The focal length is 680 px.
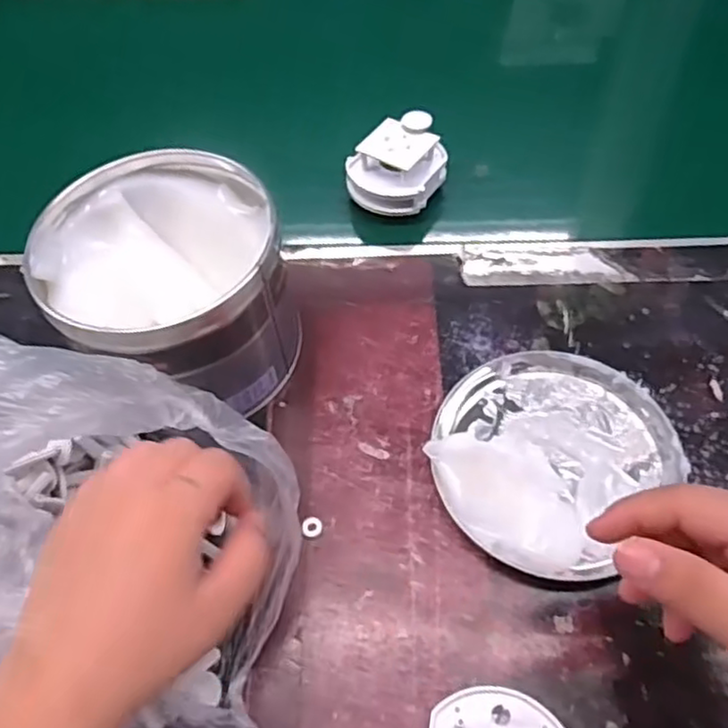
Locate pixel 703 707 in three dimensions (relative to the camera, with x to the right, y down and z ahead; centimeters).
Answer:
(15.1, 15.3, 31.0)

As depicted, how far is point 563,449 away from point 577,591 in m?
0.075

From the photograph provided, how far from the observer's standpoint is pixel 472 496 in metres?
0.350

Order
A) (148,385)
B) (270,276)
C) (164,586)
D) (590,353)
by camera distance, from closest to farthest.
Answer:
(164,586) < (148,385) < (270,276) < (590,353)

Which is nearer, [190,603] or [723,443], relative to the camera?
[190,603]

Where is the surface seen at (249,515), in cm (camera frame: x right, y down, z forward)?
(-5.1, 6.8, 30.8)

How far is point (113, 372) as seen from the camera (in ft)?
0.987

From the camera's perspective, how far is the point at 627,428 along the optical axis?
0.386 meters

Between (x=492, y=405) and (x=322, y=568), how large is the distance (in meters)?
0.133

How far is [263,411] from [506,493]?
14.8cm

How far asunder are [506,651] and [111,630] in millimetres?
182

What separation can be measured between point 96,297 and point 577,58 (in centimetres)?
70.2

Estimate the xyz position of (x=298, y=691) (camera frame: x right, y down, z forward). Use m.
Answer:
(-0.030, 0.152, 0.321)

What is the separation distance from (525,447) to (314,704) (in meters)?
0.161

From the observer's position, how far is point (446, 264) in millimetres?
458

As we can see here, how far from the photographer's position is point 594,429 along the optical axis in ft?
1.268

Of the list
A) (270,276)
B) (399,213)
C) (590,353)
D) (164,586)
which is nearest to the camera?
(164,586)

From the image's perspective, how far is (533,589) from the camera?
0.341 metres

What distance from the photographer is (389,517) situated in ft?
1.192

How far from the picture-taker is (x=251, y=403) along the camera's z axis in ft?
1.290

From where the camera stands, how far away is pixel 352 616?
1.106 ft

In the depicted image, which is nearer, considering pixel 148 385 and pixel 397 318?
pixel 148 385

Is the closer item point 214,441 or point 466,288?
point 214,441
